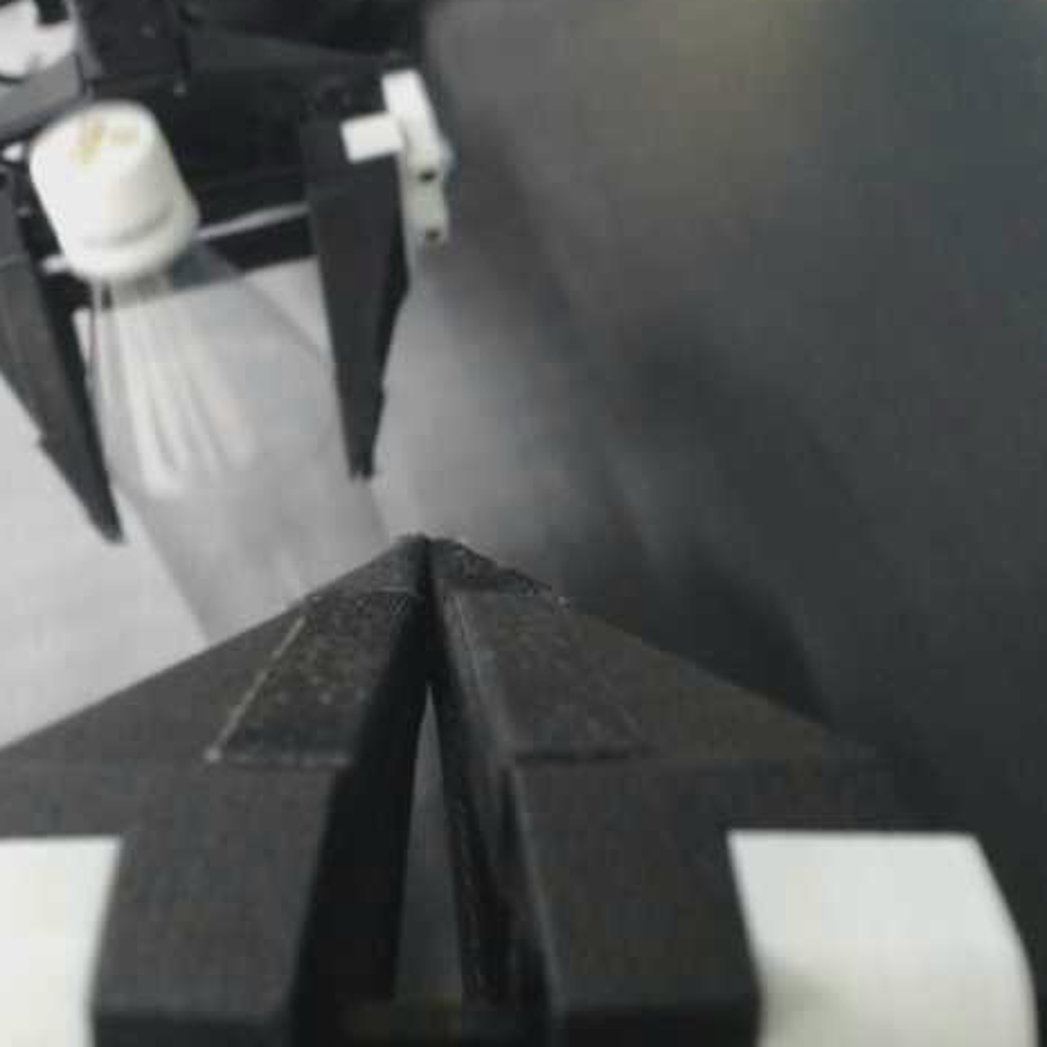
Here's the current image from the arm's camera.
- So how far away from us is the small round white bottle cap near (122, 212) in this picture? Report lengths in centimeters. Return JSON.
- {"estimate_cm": 33.9}
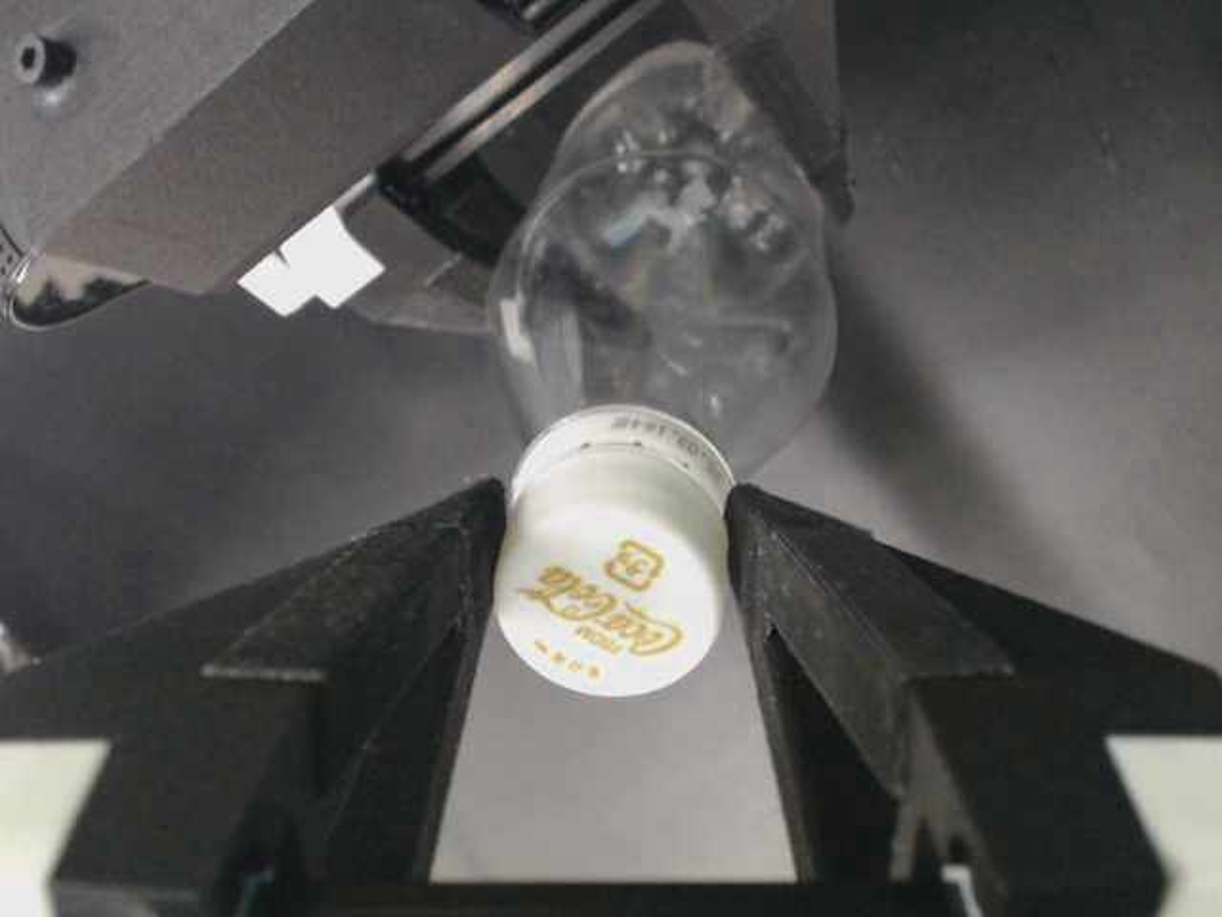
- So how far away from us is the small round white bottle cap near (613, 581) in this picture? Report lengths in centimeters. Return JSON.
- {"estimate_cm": 15.2}
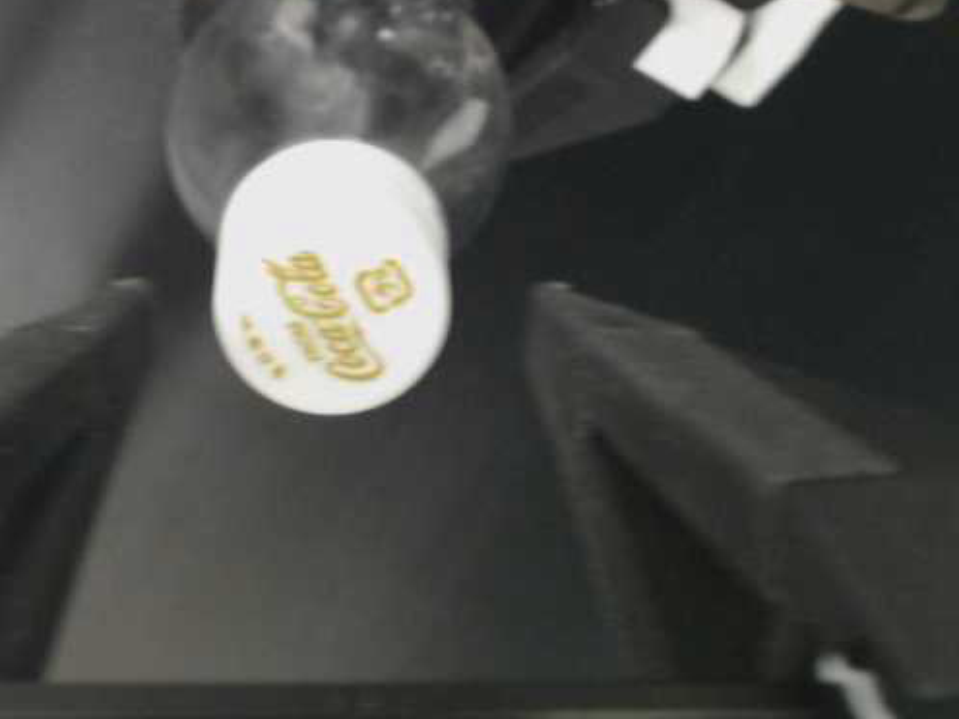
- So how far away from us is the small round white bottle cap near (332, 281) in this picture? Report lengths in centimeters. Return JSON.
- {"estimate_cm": 16.2}
